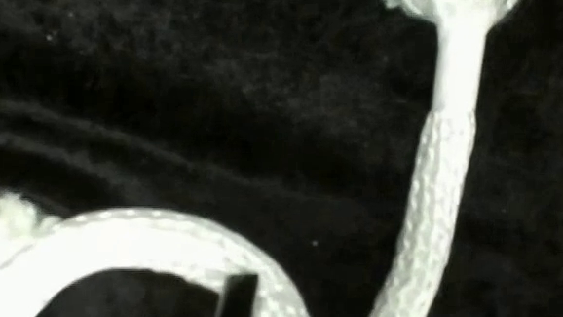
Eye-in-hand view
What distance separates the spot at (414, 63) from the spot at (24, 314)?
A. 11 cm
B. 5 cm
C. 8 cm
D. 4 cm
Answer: A. 11 cm
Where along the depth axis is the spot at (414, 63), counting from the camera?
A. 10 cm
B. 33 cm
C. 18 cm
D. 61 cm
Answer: C. 18 cm
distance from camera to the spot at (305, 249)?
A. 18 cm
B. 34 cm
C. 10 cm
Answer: A. 18 cm
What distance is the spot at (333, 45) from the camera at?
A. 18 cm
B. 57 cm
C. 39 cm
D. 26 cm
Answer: A. 18 cm
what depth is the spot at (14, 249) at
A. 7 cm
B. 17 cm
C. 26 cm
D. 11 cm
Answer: B. 17 cm
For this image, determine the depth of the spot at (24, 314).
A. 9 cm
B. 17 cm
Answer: B. 17 cm
